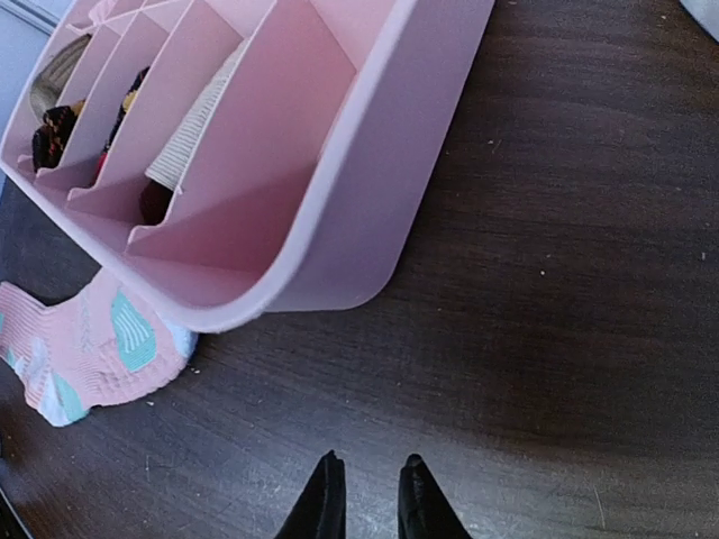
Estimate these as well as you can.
(1) In normalised coordinates running from -1 at the right edge to +1 at the left edge, is the sock at (98, 348)'s horizontal coordinate negative or positive?
Solution: Positive
(2) If I flick the sock at (98, 348) sideways toward whichever left-or-right border of the image is farthest, does it go left or right?
Solution: Right
